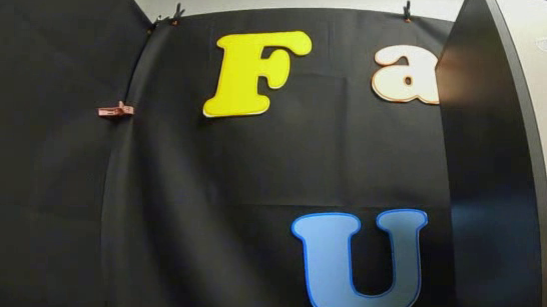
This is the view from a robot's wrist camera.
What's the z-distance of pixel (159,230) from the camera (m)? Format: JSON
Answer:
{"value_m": 0.75}
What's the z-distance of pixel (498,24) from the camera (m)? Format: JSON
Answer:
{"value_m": 0.29}
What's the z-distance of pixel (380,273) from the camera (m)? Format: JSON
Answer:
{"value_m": 0.65}
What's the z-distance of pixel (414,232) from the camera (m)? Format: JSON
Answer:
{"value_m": 0.67}
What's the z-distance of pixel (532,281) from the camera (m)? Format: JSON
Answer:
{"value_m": 0.21}
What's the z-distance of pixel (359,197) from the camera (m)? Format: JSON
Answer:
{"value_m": 0.72}
